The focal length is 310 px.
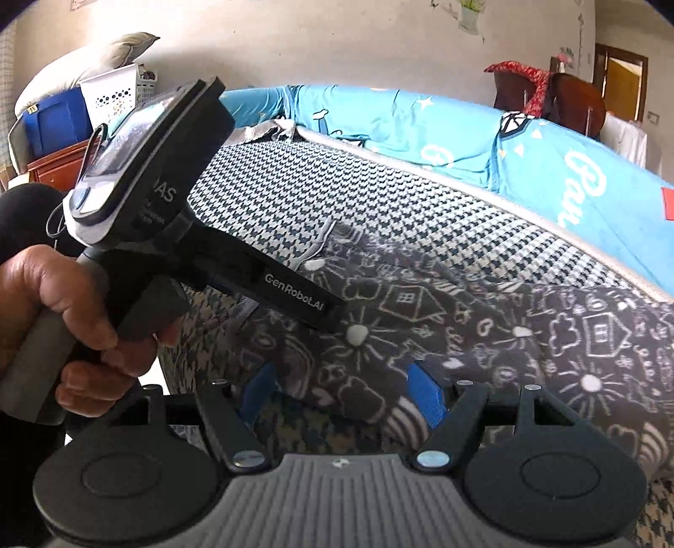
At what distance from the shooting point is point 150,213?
109mm

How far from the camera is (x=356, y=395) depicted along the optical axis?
179 millimetres

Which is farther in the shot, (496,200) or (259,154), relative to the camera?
(259,154)

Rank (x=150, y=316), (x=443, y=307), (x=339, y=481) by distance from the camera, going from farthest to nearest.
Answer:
1. (x=443, y=307)
2. (x=150, y=316)
3. (x=339, y=481)

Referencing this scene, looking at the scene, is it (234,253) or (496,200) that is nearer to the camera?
(234,253)

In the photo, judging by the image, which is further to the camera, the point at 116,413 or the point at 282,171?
the point at 282,171

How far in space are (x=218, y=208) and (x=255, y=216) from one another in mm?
79

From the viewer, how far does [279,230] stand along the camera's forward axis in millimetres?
394

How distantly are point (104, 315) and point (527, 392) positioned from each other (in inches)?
6.64

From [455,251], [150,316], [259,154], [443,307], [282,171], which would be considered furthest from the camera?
[259,154]

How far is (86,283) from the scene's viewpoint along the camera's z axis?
4.18 inches

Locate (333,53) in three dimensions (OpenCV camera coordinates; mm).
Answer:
(-28, -1150, 1185)

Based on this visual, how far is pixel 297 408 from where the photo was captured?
18.3 centimetres

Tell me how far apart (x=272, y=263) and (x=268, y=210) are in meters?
0.326

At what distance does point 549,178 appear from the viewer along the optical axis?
0.415m

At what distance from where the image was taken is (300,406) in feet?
0.602

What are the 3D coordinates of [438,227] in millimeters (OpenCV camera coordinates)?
(133, -89, 405)

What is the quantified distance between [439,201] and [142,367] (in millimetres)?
466

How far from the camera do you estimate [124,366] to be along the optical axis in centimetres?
13.7

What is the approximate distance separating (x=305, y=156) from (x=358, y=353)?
1.879ft

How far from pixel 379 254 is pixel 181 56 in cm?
140.3

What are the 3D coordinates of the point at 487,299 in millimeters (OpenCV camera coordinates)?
(126, 5, 247)

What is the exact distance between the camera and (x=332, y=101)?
0.758m
